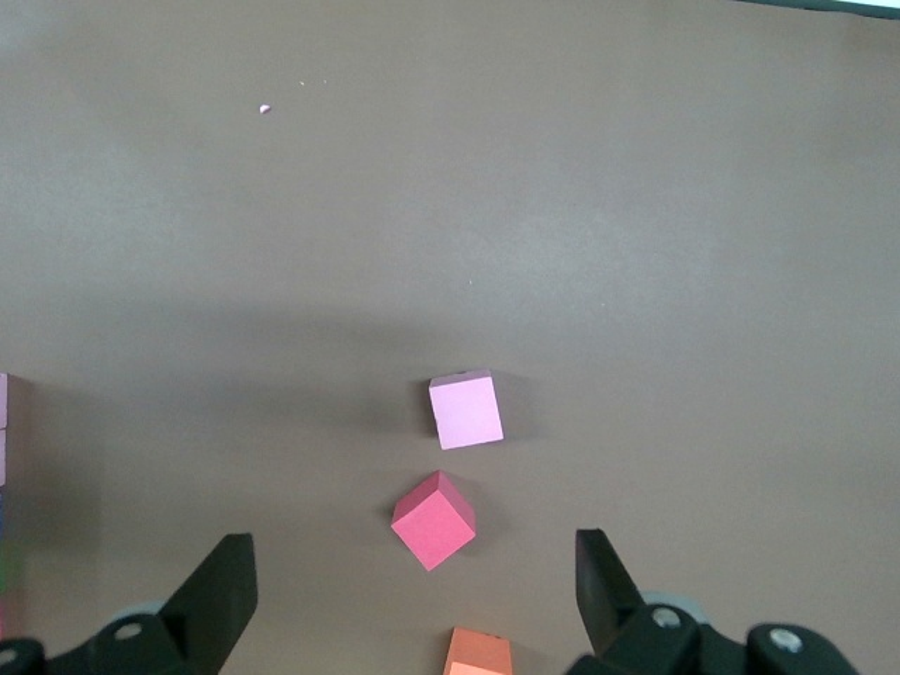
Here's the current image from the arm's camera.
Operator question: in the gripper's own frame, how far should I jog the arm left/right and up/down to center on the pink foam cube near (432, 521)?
Shift 0.006 m to the left and 0.153 m down.
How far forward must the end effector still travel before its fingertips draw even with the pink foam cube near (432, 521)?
0.338 m from the fingertips.
